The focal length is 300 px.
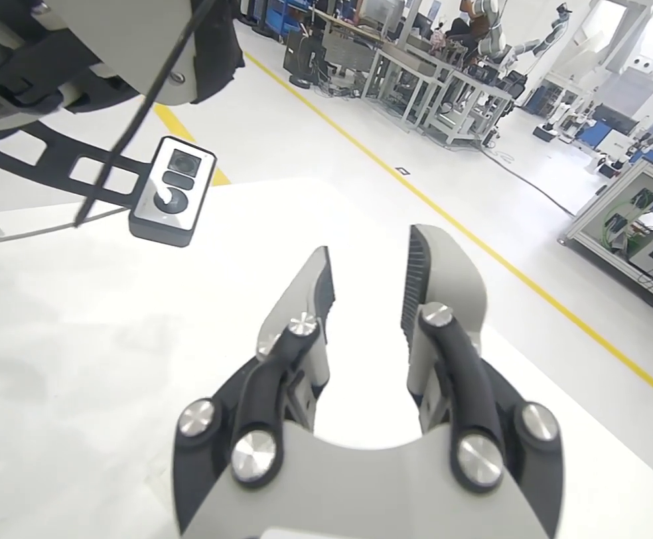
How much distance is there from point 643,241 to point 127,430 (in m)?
3.527

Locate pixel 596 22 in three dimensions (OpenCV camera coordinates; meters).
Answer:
(4.659, -4.270, 4.158)

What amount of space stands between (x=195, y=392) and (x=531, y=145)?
6419 mm

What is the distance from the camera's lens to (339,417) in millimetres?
361

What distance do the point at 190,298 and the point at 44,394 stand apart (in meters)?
0.146

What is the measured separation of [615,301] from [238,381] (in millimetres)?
3280

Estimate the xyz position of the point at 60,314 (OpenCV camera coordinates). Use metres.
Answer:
(-0.272, 0.044, 0.360)

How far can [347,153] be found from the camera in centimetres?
262.4

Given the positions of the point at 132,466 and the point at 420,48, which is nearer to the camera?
the point at 132,466

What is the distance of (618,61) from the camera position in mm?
4189

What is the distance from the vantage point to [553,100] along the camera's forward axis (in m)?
4.988

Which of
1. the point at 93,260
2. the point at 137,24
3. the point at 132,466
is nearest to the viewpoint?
the point at 137,24

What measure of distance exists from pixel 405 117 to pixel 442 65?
28.96 inches

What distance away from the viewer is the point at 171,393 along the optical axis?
33.5 centimetres

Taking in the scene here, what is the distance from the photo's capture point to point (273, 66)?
3.647 meters

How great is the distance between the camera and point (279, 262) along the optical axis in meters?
0.505

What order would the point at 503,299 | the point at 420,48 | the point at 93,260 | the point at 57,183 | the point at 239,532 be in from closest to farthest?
the point at 239,532 < the point at 57,183 < the point at 93,260 < the point at 503,299 < the point at 420,48

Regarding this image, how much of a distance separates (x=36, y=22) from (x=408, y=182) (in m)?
2.710

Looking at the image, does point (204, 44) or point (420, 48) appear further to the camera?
point (420, 48)

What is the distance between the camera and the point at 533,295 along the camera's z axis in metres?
1.948

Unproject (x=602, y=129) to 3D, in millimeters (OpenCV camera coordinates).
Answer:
(5149, -2614, 4606)

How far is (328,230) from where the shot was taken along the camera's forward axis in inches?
23.92
